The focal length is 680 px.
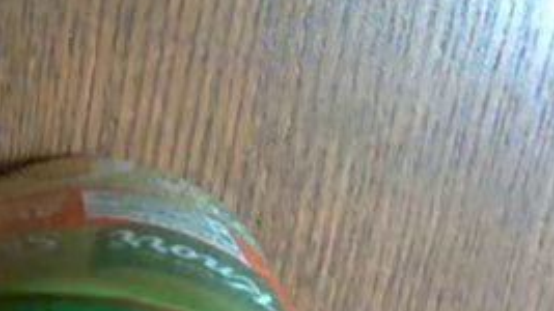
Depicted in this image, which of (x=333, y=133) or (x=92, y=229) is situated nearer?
(x=92, y=229)

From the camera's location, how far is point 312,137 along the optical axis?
0.12 metres

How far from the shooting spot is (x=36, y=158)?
11.0cm

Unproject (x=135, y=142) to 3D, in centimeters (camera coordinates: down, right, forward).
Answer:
(-0.2, -2.4, 11.3)

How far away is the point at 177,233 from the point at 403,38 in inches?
2.33

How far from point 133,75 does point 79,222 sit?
0.04 meters

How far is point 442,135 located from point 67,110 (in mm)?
64

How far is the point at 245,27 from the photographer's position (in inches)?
4.43

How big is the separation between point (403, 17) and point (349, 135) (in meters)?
0.02

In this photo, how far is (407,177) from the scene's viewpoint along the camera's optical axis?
0.408 feet

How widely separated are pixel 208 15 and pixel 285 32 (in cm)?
1.3

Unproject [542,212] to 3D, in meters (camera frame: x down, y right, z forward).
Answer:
(0.010, 0.045, 0.131)

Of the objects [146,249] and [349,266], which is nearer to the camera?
[146,249]

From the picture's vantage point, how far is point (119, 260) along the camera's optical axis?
0.205ft

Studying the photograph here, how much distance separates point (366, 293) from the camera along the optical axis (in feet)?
0.42

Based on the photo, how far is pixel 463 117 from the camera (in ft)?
0.41

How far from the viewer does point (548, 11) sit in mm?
122

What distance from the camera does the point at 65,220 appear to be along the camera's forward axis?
0.07 metres

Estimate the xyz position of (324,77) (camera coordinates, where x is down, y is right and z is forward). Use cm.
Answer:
(-1.3, 0.7, 11.7)

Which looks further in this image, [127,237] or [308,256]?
[308,256]
